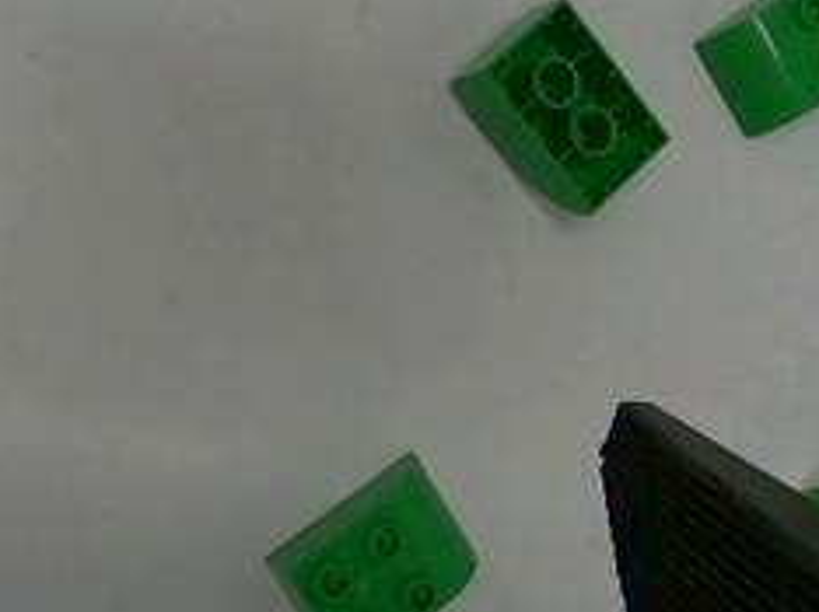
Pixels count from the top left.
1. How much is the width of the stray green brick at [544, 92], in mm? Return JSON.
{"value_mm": 50}
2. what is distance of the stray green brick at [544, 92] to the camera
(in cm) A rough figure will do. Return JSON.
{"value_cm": 36}
